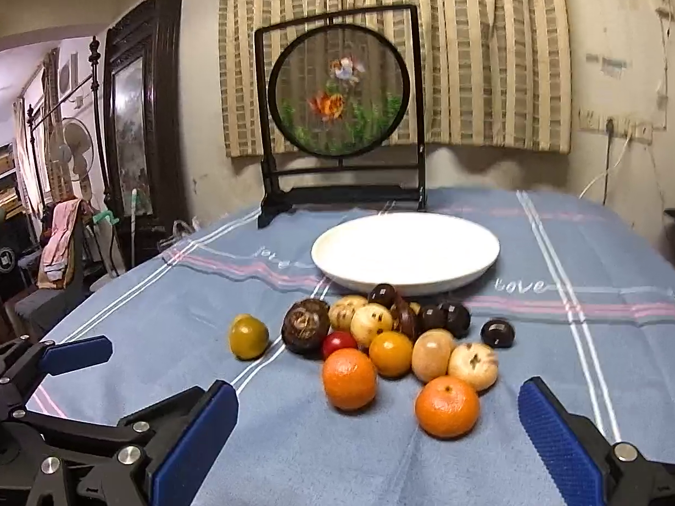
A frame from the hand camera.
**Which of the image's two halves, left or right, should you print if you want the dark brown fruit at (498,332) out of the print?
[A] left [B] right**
[A] left

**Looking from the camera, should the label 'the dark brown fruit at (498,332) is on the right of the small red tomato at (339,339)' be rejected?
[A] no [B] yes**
[A] no

